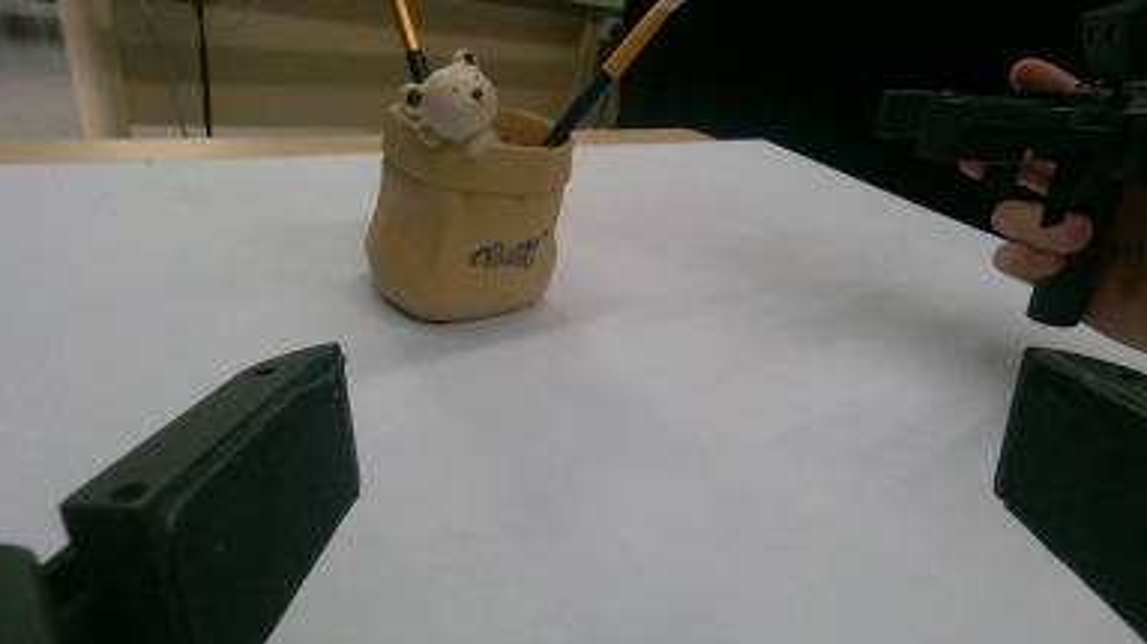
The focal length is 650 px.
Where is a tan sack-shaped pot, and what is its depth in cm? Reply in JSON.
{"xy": [459, 241], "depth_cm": 25.9}
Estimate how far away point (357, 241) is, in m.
0.328
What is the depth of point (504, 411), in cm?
23.9
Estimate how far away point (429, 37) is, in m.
1.626
